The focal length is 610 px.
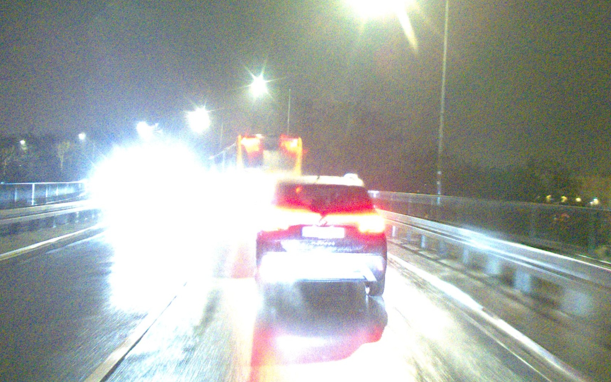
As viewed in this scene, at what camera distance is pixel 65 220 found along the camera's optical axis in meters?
18.7

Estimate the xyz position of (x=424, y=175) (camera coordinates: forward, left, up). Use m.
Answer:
(50.21, -9.86, 1.25)

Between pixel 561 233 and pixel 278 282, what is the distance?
8.02 m

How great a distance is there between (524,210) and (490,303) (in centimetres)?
781

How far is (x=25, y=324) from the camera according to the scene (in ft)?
22.1

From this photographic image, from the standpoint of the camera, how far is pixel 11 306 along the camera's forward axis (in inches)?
298

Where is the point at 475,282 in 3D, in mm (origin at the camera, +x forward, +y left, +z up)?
(8686, -2430, -1242)

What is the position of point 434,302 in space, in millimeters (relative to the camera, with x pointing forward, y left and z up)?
(7623, -1611, -1328)

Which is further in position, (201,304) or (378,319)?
(201,304)

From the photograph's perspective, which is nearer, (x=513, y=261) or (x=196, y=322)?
(x=196, y=322)

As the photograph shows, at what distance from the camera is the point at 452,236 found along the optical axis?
10.5 m

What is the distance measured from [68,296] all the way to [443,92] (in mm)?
16025

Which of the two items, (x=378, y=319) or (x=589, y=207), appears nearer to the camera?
(x=378, y=319)

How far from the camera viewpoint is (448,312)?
7.08 meters

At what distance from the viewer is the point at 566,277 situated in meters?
6.21

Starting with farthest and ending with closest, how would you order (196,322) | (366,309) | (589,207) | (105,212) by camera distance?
1. (105,212)
2. (589,207)
3. (366,309)
4. (196,322)

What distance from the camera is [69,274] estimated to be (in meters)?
10.0

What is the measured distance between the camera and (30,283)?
9.19m

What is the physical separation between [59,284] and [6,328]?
2672mm

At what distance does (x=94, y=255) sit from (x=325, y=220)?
22.9ft

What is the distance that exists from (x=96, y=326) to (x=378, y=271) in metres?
3.10

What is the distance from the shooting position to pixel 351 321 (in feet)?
22.6

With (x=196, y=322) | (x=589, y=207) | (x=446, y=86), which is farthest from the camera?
(x=446, y=86)
